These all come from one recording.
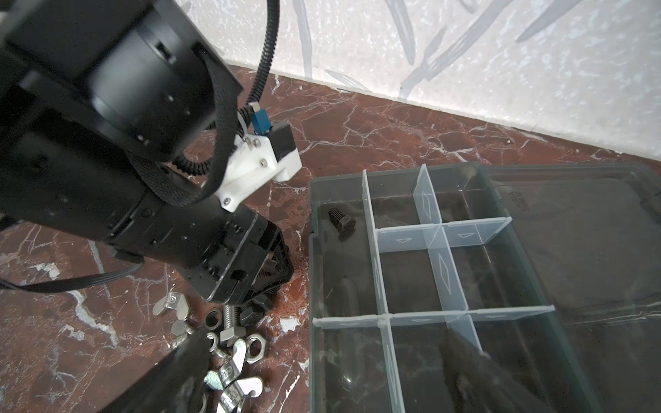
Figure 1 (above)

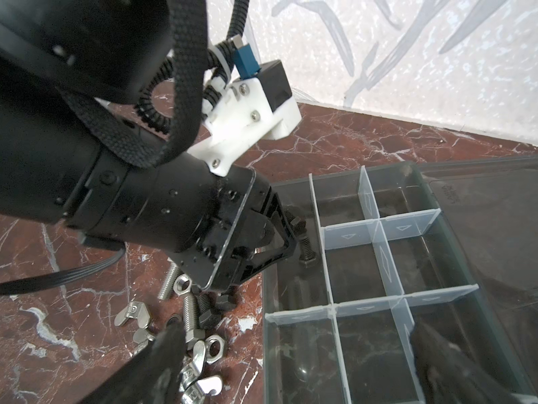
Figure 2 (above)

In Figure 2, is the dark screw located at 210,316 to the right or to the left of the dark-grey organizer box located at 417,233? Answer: Left
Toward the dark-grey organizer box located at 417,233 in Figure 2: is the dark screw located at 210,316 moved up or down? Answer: Up
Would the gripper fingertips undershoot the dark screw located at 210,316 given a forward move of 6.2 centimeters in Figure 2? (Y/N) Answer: Y
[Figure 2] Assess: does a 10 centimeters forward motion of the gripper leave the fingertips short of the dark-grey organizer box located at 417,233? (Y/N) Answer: Y
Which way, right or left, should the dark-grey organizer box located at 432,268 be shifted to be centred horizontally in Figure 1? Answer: Left
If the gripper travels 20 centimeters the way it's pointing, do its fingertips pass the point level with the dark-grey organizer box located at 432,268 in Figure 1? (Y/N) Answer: Y
